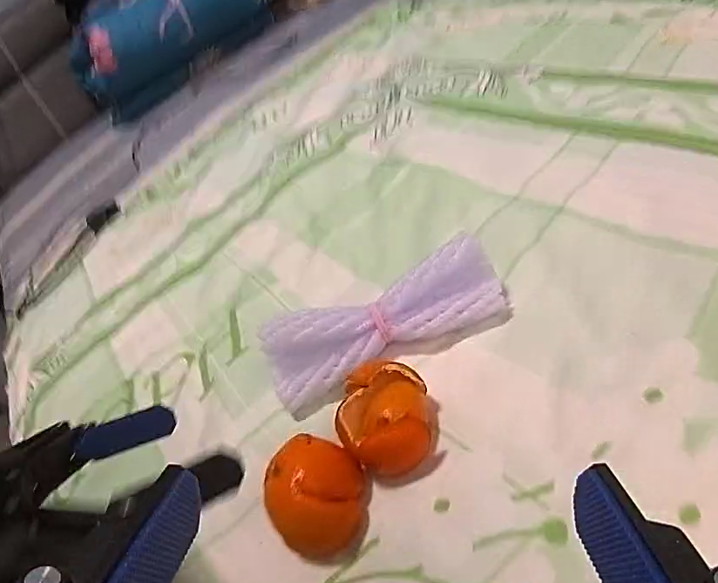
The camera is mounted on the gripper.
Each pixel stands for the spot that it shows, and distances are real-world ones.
[INFO] Euclidean the point at (503,58)–the point at (548,26): 0.09 m
[INFO] the point at (548,26) z distance from camera: 0.59 m
[INFO] viewer distance to the point at (688,430): 0.20 m
[INFO] distance from camera to the point at (445,200): 0.42 m
[INFO] distant one of the point at (503,58), the point at (43,382): the point at (503,58)
[INFO] the point at (579,372) z-depth: 0.26 m
[INFO] distance camera to the point at (98,455): 0.25 m
